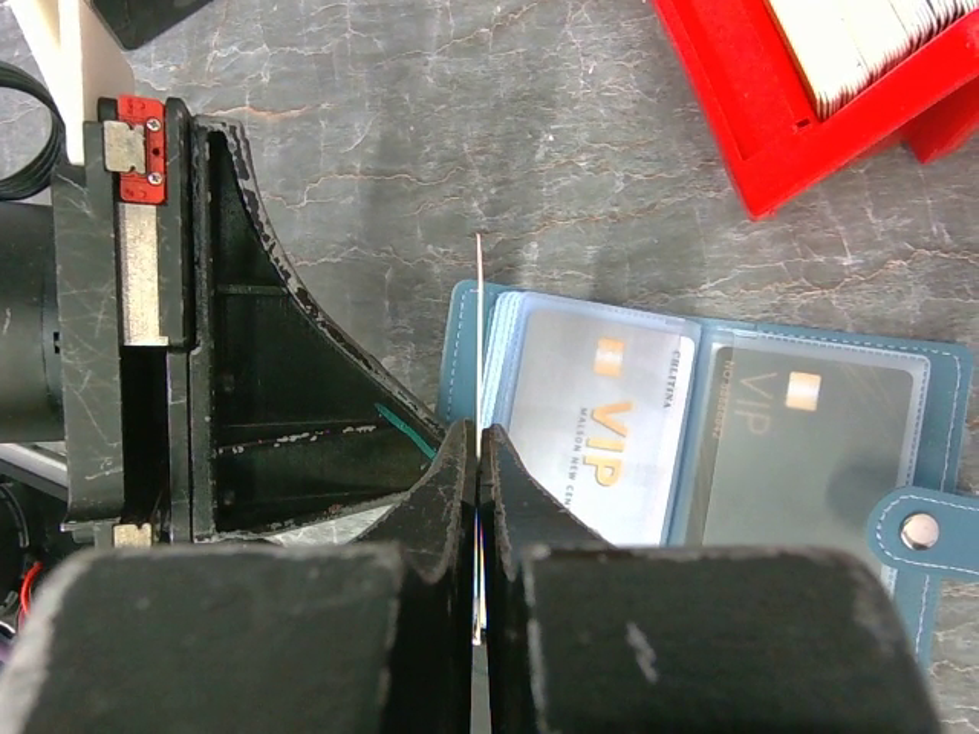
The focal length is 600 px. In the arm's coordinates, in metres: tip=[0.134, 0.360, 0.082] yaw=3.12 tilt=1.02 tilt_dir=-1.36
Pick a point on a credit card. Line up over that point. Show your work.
Credit card: pixel (603, 383)
Going straight down, the gripper lands at: (531, 435)
Error right in the picture: about 0.023 m
Error up in the picture: about 0.016 m
Picture right, in the arm's axes = (cos(yaw), sin(yaw)) = (cos(3.12), sin(3.12)) = (-1.000, 0.022)
Picture up, in the arm's axes = (-sin(yaw), cos(yaw)) = (-0.022, -1.000)
Move = error right * picture right + error up * picture up = 0.023 * (-1.000, 0.022) + 0.016 * (-0.022, -1.000) = (-0.023, -0.015) m
Goal = tip + move = (0.134, 0.360) + (-0.023, -0.015) = (0.111, 0.345) m
Length of the move = sqrt((-0.023)^2 + (-0.015)^2) = 0.027 m
Lined up before moving (within 0.02 m)? 0.027 >= 0.02, so no
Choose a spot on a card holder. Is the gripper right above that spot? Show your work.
Card holder: pixel (903, 389)
Going straight down, the gripper lands at: (531, 435)
Error right in the picture: about 0.110 m
Error up in the picture: about 0.012 m
Picture right, in the arm's axes = (cos(yaw), sin(yaw)) = (cos(3.12), sin(3.12)) = (-1.000, 0.022)
Picture up, in the arm's axes = (-sin(yaw), cos(yaw)) = (-0.022, -1.000)
Move = error right * picture right + error up * picture up = 0.110 * (-1.000, 0.022) + 0.012 * (-0.022, -1.000) = (-0.110, -0.010) m
Goal = tip + move = (0.134, 0.360) + (-0.110, -0.010) = (0.024, 0.350) m
Length of the move = sqrt((-0.110)^2 + (-0.010)^2) = 0.110 m
Lined up (within 0.02 m)? 0.110 >= 0.02, so no
